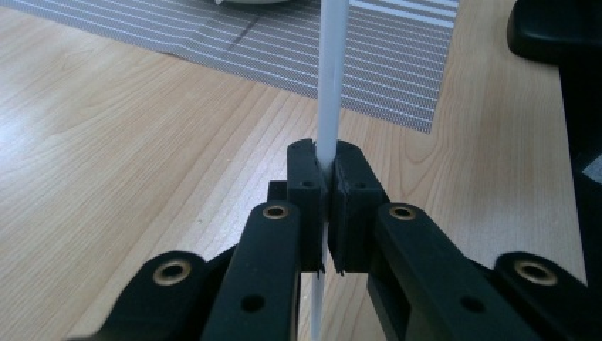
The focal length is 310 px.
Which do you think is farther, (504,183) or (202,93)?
(202,93)

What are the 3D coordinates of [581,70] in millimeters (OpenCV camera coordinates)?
(248, -87, 268)

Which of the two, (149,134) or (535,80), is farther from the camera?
(535,80)

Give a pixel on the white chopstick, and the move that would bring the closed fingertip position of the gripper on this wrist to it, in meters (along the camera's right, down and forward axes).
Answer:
(330,78), offset (-0.003, -0.031, -0.031)

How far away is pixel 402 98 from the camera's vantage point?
0.24 meters

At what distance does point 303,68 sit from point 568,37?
22.9 centimetres

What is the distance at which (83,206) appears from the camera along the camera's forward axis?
177mm

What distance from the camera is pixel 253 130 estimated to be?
0.22 meters

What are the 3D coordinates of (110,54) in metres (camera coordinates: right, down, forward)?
(-0.161, -0.098, 0.260)

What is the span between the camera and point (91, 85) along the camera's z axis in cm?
23.7

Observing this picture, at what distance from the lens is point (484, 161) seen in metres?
0.21

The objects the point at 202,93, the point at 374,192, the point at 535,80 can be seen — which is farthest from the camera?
the point at 535,80

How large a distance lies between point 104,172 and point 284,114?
0.407 feet

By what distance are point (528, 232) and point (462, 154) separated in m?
0.06

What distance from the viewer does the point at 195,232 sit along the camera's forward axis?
17.1 centimetres

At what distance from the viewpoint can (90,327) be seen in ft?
0.47

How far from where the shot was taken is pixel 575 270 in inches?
6.50

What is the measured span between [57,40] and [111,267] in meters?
0.23
